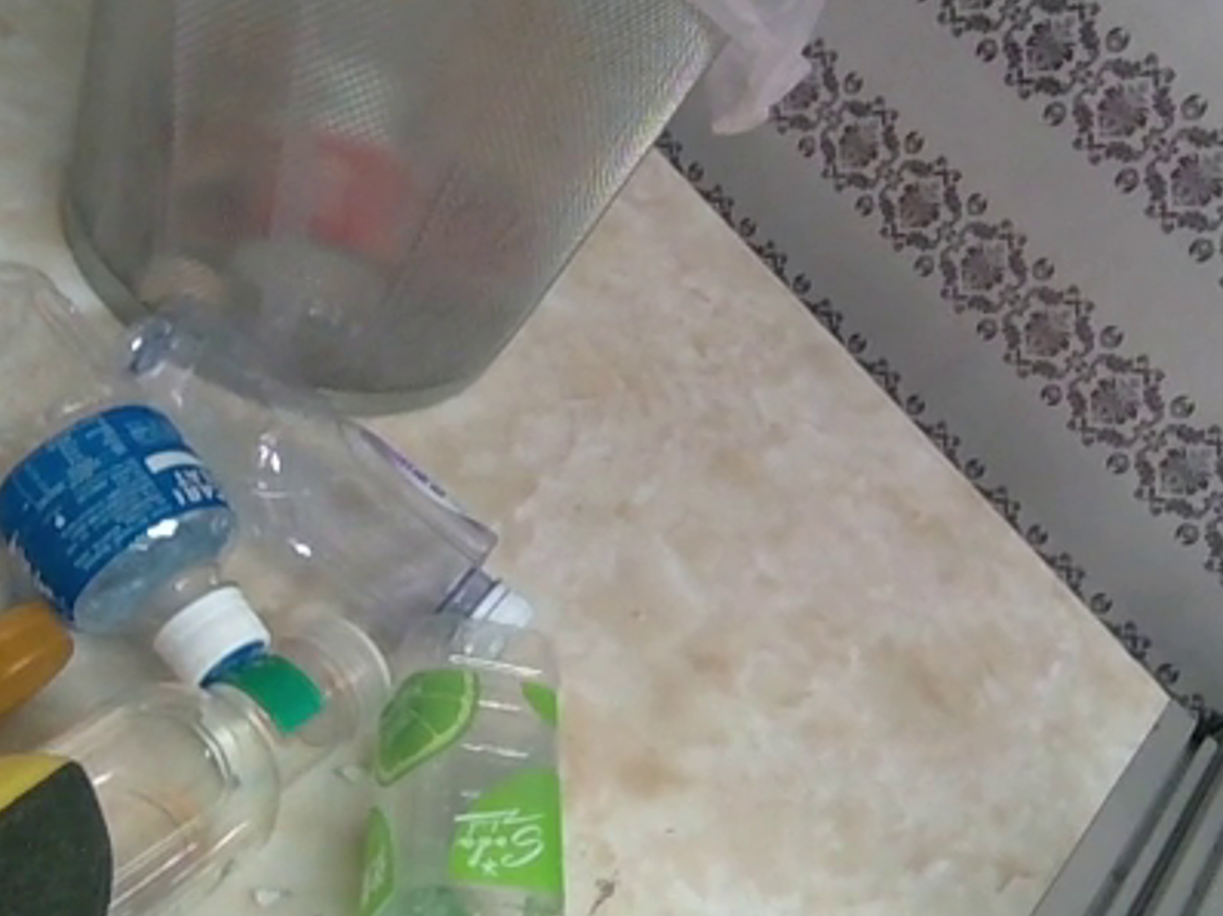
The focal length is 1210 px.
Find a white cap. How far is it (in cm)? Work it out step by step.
Pixel: (216, 628)
Opposite edges: (169, 664), (251, 610)
Span in pixels = sqrt((251 - 169)**2 + (664 - 610)**2) = 98 px
Real span ~ 2.9 cm
Distance = focal length * real span / span in pixels = 1210 * 2.9 / 98 = 35.8 cm
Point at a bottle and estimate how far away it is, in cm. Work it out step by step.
Pixel: (462, 834)
Opposite edges: (367, 833), (560, 833)
Span in pixels = 560 - 367 = 193 px
Real span ~ 6.0 cm
Distance = focal length * real span / span in pixels = 1210 * 6.0 / 193 = 37.6 cm
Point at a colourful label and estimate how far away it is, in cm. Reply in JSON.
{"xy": [115, 474], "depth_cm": 37.9}
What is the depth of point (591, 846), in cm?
44.8
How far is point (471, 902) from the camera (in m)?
0.35
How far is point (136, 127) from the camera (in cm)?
44.6
